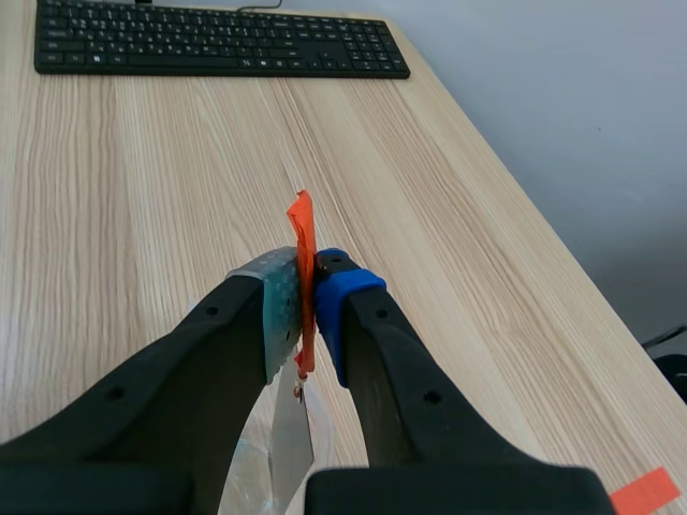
**Question:** Report the depth value at the strip at (305, 258).
A: 7.8 cm
B: 27.3 cm
C: 11.8 cm
D: 18.0 cm
**Answer:** C

**Question:** Report the depth value at the black keyboard at (214, 42).
A: 47.1 cm
B: 179.6 cm
C: 114.9 cm
D: 73.5 cm
**Answer:** A

**Question:** Report the depth value at the spot at pixel (549, 388).
A: 15.4 cm
B: 69.6 cm
C: 32.8 cm
D: 7.3 cm
**Answer:** C

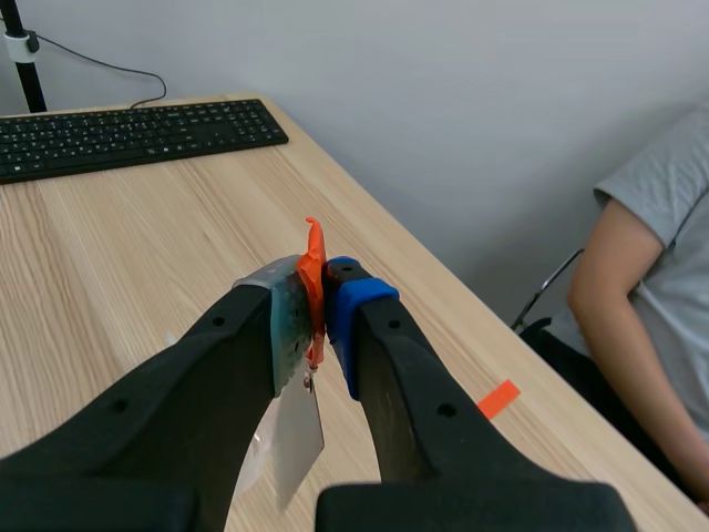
**Question:** Report the depth value at the person at (654, 255).
A: 101.5 cm
B: 66.9 cm
**Answer:** B

**Question:** Report the depth value at the spot at pixel (533, 380).
A: 96.0 cm
B: 49.3 cm
**Answer:** B

**Question:** Report the depth value at the spot at pixel (361, 254).
A: 27.4 cm
B: 56.6 cm
**Answer:** B

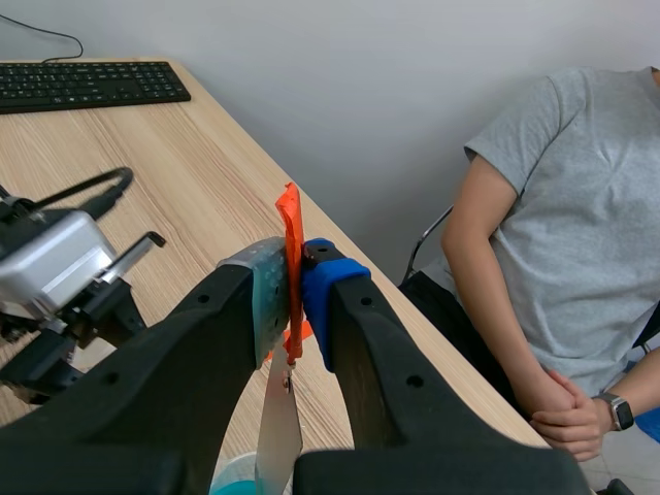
**Question:** Report the depth value at the keyboard at (94, 84).
A: 110.3 cm
B: 186.2 cm
C: 314.3 cm
D: 65.3 cm
**Answer:** D

**Question:** Report the depth value at the spot at pixel (450, 325).
A: 35.6 cm
B: 357.7 cm
C: 165.8 cm
D: 76.8 cm
**Answer:** D

**Question:** Report the depth value at the spot at pixel (216, 391).
A: 73.6 cm
B: 36.2 cm
C: 17.8 cm
D: 8.8 cm
**Answer:** D

